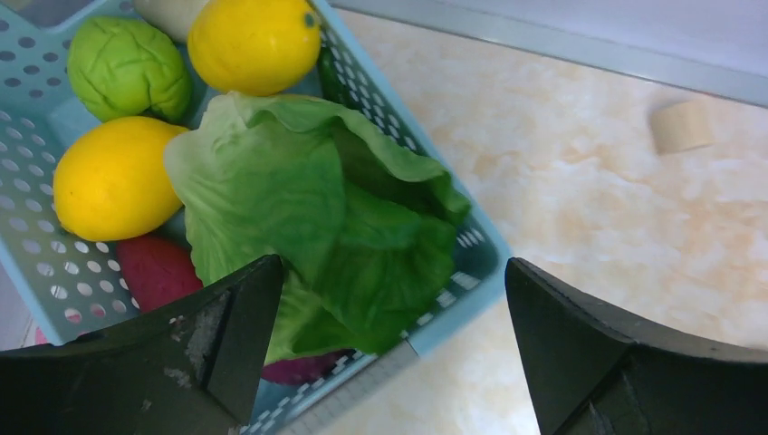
**Quick sanity check: is the lettuce closer than 7 centimeters to the end effector tips?**
Yes.

**The basket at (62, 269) within 13 centimeters of the fingers' ends?**
No.

